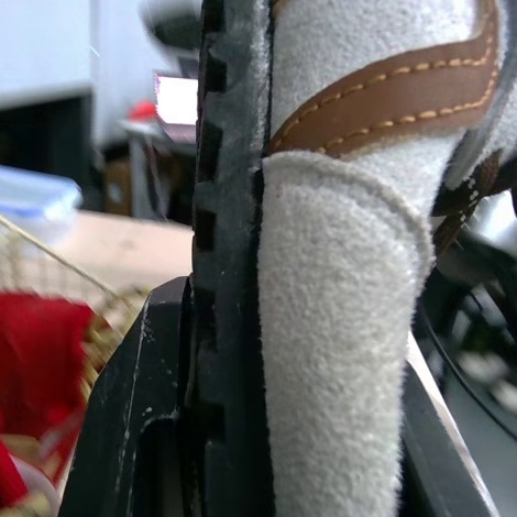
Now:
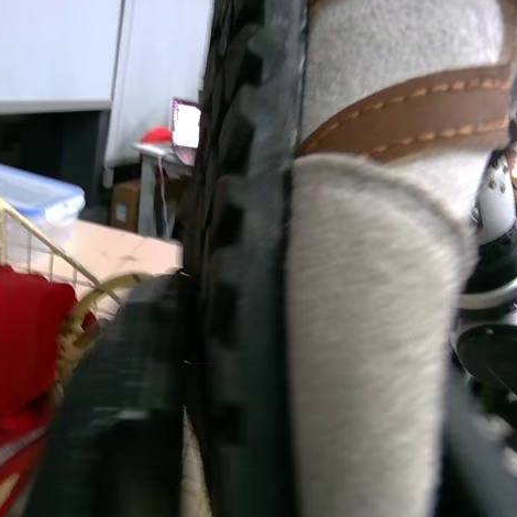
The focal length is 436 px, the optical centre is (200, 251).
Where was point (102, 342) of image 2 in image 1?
on the gripper
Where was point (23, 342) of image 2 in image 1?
[57, 355]
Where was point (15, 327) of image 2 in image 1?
[50, 344]
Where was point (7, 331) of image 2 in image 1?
[43, 349]
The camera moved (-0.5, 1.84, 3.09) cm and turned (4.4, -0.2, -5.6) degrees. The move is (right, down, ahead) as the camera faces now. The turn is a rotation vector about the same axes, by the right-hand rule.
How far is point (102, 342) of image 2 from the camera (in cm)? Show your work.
In image 1: it moves with the camera, so can't triangulate
Depth ≈ 6.5 cm
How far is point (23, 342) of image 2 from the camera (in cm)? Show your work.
In image 1: (57, 355)
Lens distortion: small
With the camera's turn undone = (57, 355) rotated by (-4.4, 0.2, 5.6) degrees = (44, 376)
Shift in y = 376 − 342 = 34 px
Pixels from centre = 376 − 251 = 125 px
Depth = (focal length × move down − pixels from centre × move ahead) ÷ shift = (436 × 1.84 − 125 × 3.09) ÷ 34 = (802.24 − 386.25) ÷ 34 = 415.99 ÷ 34 = 12.2 cm
